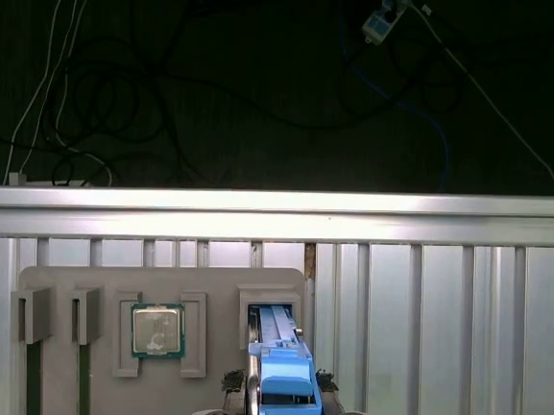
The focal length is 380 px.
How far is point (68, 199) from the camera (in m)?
0.28
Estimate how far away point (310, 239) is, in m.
0.28
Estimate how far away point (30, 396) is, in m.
0.26
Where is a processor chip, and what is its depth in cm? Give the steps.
Pixel: (157, 326)
Endpoints: (132, 330), (183, 330)
Apparent size = 183 - 132 = 51 px
Physical size ~ 3.6 cm
Distance = focal length * physical size / apparent size = 380 * 3.6 / 51 = 26.8 cm
